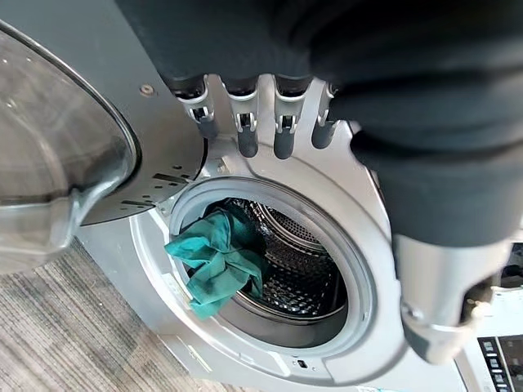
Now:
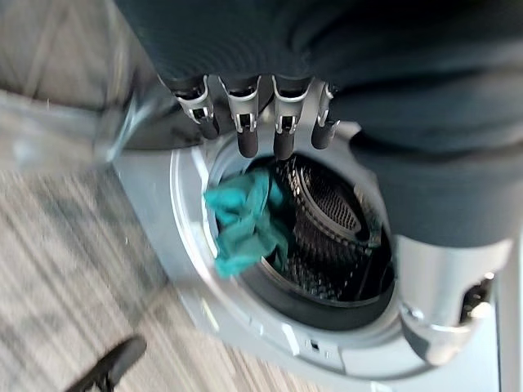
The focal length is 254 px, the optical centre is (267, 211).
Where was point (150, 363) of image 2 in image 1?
out of view
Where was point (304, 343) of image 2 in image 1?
[292, 363]
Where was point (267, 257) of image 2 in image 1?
[242, 289]
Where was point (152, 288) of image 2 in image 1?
[135, 345]
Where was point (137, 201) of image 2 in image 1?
[104, 262]
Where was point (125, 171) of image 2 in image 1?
[89, 239]
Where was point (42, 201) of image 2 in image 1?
[6, 285]
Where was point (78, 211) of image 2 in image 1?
[45, 286]
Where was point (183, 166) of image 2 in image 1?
[143, 225]
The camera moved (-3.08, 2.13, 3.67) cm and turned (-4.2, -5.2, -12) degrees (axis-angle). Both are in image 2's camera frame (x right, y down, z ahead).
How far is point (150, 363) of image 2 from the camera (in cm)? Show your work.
Same point in image 1: out of view, so can't triangulate
Depth by eye ≈ 59.0 cm
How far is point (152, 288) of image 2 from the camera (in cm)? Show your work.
Same point in image 1: (135, 345)
Lens distortion: small
Without the rotation = (135, 345) rotated by (4.2, 5.2, 12) degrees = (145, 291)
Parallax in x = 145 − 152 = -7 px, too small to triangulate
Depth by eye ≈ 60.1 cm
